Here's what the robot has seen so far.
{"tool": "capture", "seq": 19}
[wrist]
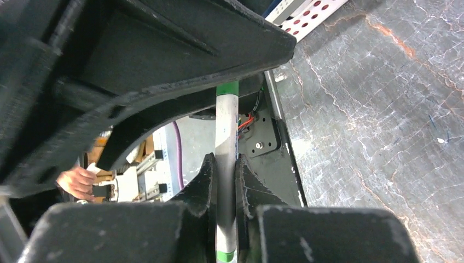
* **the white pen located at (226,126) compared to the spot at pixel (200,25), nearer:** The spot at pixel (200,25)
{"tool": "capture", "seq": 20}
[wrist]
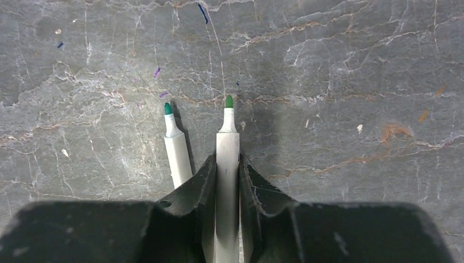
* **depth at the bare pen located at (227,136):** 13 cm
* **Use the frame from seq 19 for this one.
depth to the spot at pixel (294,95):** 33 cm
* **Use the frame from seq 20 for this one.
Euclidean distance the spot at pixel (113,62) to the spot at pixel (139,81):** 2 cm
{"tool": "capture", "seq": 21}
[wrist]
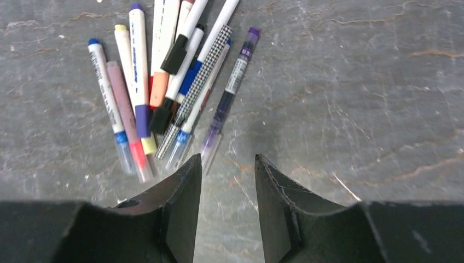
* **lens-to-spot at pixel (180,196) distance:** 8 cm
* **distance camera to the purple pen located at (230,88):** 21 cm
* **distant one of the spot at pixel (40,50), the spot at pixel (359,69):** The spot at pixel (40,50)
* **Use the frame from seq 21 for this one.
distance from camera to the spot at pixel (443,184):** 20 cm
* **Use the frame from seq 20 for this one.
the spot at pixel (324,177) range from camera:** 15 cm
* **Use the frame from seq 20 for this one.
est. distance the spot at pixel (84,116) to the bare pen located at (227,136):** 9 cm
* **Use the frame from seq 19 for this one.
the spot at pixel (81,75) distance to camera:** 9 cm
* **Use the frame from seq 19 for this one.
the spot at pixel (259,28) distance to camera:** 10 cm
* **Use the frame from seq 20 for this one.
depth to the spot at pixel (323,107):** 14 cm
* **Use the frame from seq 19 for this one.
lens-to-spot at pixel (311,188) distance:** 31 cm
